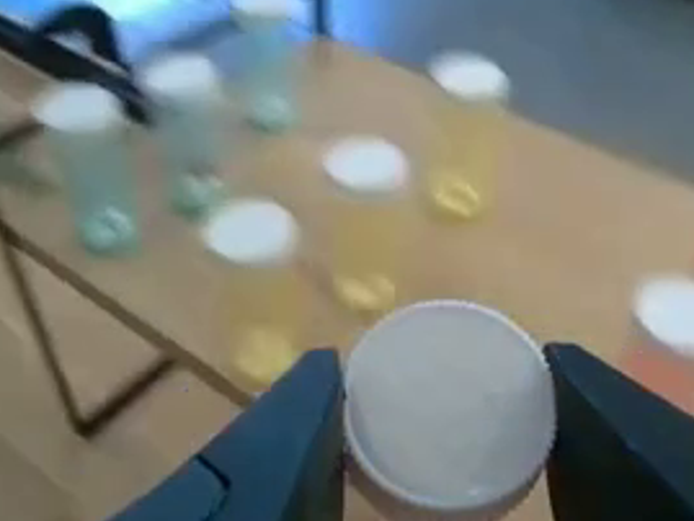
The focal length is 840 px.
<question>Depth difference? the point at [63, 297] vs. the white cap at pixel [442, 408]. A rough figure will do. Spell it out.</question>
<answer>Four hundred twenty-two millimetres</answer>
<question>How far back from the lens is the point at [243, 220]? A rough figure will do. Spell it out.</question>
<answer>Two hundred forty-eight millimetres</answer>
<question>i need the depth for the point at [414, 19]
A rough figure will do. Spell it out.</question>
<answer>Two thousand six hundred millimetres</answer>
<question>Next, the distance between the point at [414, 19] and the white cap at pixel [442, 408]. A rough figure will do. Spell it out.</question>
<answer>Two thousand six hundred twenty-eight millimetres</answer>
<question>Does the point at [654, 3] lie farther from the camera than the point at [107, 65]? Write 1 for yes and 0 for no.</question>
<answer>1</answer>
